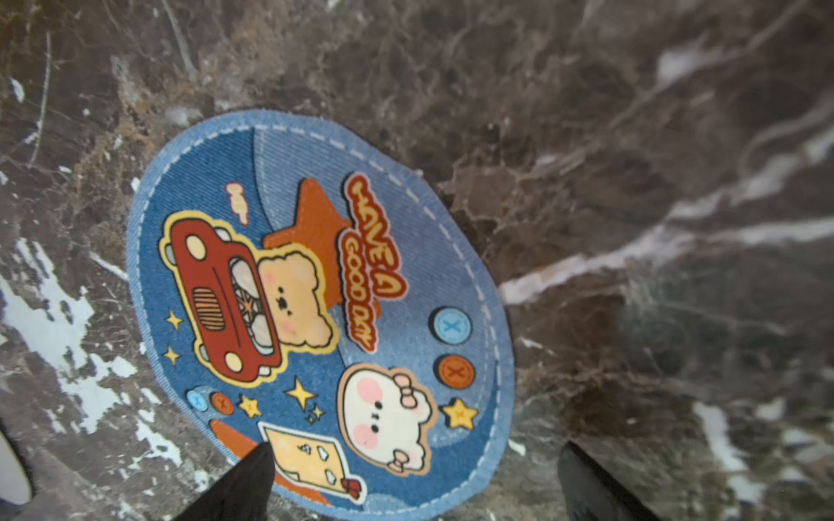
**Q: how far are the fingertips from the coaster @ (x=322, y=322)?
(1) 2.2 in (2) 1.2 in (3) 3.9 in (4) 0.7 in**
(1) 2.2 in

